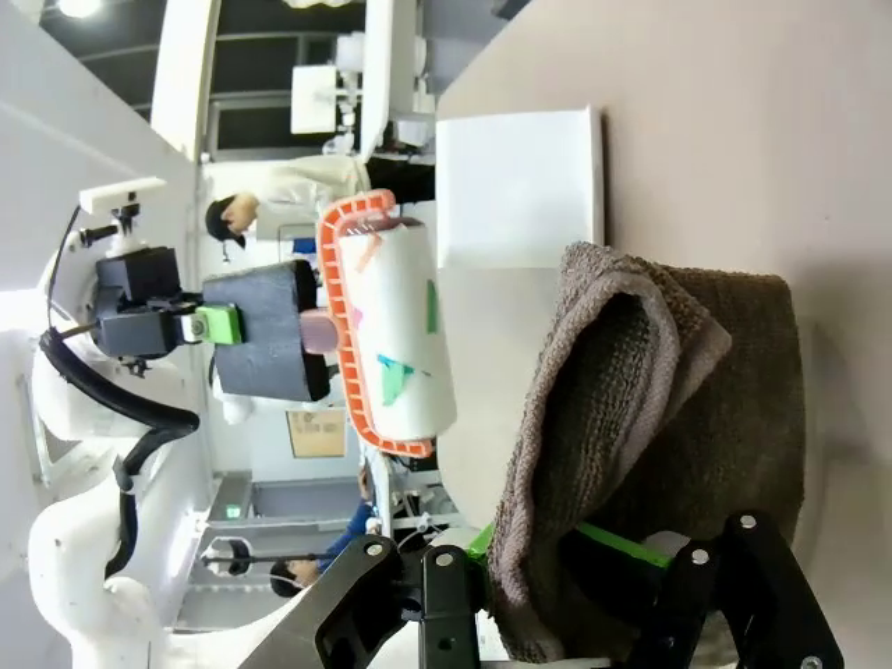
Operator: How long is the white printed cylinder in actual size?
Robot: 10.2 centimeters.
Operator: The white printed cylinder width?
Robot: 4.1 centimeters.
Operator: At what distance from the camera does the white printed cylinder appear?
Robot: 21.8 centimeters.
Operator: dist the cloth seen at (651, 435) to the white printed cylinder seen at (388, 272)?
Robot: 14.1 centimeters.
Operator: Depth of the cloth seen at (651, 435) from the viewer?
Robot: 10.9 centimeters.
